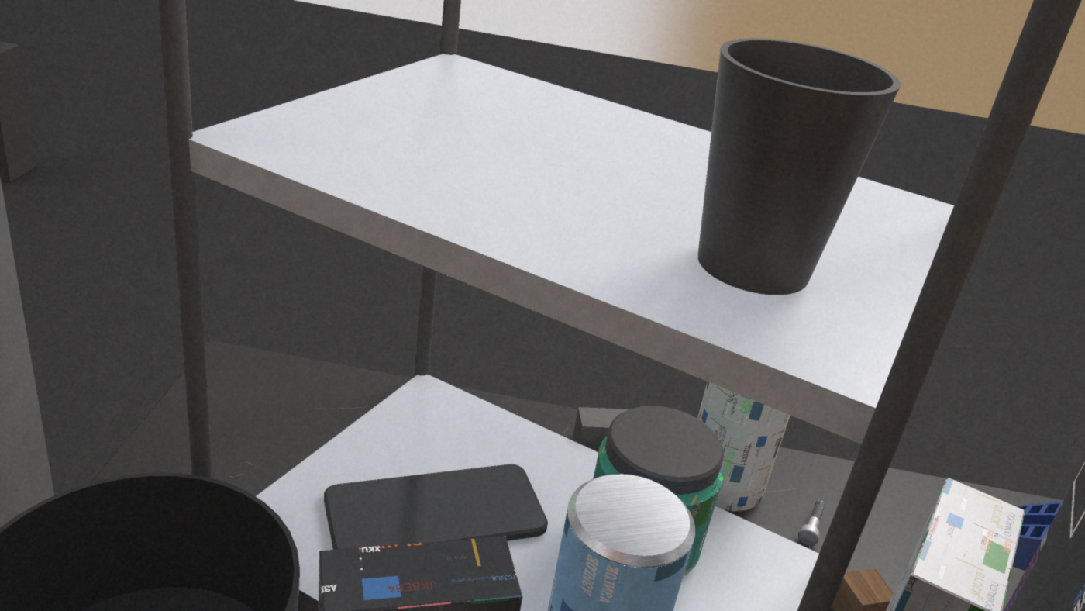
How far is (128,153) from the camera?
3068mm

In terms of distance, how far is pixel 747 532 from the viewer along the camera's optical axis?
69.9 cm

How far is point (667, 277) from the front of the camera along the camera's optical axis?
42.3 cm

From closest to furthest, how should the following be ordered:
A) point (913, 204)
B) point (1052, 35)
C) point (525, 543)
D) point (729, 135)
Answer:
point (1052, 35), point (729, 135), point (913, 204), point (525, 543)

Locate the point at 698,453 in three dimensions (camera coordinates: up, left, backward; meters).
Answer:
(-0.097, -0.102, -0.619)

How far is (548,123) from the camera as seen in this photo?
57.7 centimetres

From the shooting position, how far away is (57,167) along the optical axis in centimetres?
291.3

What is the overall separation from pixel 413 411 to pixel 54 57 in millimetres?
3647

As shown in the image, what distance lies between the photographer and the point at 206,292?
7.911 feet

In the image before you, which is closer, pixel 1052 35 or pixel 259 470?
pixel 1052 35

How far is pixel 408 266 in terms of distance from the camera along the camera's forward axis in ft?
8.760

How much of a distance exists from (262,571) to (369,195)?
26.0 centimetres

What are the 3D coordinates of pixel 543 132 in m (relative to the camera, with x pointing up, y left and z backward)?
(0.103, -0.001, -0.562)

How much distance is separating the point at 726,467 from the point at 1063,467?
1.908 m

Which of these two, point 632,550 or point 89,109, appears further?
point 89,109

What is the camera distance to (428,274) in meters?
0.763

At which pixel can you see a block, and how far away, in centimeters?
[862,592], 64.6 centimeters

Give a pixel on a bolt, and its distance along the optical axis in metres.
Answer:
(811, 529), 0.715 metres

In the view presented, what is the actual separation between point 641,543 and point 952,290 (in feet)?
0.838
